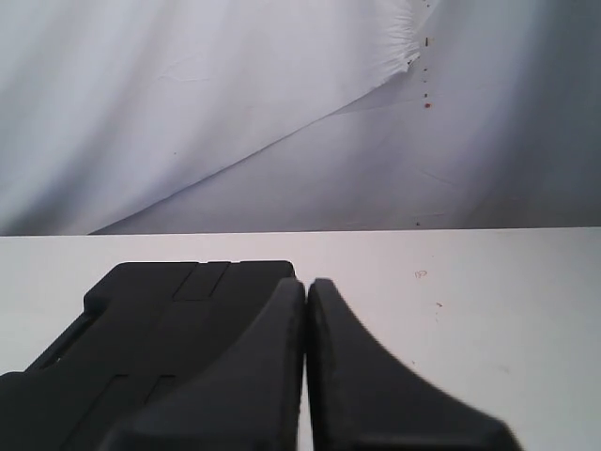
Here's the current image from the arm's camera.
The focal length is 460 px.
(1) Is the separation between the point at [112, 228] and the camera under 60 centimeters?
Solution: no
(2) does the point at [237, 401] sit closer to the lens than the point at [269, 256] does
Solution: yes
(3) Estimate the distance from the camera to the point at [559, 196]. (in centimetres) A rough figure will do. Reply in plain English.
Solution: In camera coordinates, the point at [559, 196] has a depth of 91 centimeters.
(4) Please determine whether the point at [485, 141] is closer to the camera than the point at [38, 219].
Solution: yes
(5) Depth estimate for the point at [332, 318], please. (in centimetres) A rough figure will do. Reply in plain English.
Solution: The distance from the camera to the point at [332, 318] comes out to 9 centimeters.
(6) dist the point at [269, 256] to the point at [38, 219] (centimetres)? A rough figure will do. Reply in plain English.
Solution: The distance separating the point at [269, 256] and the point at [38, 219] is roughly 67 centimeters.
